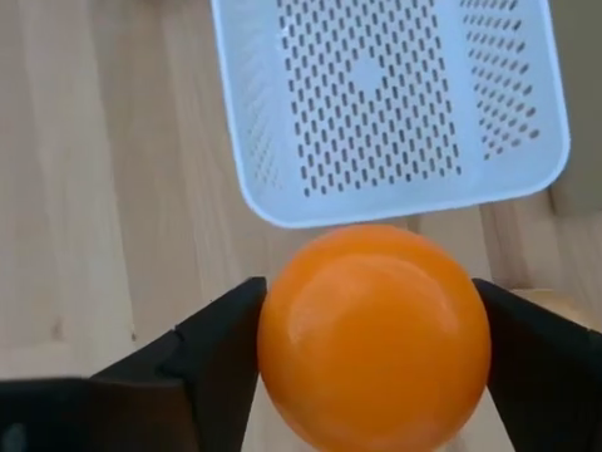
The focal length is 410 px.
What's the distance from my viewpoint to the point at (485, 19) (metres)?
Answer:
0.23 metres
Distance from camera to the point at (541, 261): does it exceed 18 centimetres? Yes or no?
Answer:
yes
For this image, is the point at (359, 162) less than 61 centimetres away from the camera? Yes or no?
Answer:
yes
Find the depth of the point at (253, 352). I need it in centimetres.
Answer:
9 centimetres
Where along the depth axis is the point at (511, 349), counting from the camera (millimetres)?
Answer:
81 millimetres
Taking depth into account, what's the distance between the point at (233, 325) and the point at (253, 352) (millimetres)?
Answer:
13 millimetres
